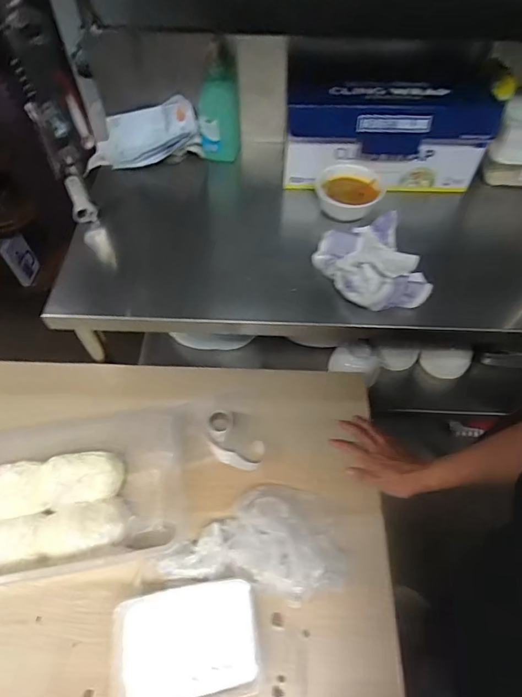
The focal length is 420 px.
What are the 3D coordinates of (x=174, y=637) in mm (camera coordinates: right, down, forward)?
(-104, 347, 503)

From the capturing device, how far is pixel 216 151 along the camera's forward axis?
0.83 metres

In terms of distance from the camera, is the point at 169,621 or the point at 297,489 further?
the point at 297,489

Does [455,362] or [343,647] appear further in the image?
[455,362]

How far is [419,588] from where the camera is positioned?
2.211 ft

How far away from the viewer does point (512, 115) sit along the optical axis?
0.71 meters

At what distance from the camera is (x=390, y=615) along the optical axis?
567 mm

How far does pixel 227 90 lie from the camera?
77.5 cm

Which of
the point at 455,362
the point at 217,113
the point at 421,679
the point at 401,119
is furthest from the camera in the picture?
the point at 455,362

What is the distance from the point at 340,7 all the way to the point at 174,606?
2.598ft

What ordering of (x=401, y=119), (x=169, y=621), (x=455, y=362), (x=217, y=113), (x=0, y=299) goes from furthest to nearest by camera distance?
(x=0, y=299) > (x=455, y=362) > (x=217, y=113) > (x=401, y=119) > (x=169, y=621)

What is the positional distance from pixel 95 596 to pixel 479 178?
934 mm

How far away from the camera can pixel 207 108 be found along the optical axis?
782mm

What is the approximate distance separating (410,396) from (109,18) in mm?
947

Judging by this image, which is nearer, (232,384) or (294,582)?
(294,582)

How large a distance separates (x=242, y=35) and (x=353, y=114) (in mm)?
244

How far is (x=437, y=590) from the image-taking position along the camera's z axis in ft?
2.18

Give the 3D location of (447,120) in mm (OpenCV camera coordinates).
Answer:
(308, -375, 690)

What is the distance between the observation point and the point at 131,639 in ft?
1.63

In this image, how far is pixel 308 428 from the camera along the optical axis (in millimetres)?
716

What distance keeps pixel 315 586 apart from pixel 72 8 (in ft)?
3.24

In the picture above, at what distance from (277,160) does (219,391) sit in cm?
53.1

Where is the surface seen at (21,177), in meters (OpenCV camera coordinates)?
(-0.931, -0.665, 1.628)
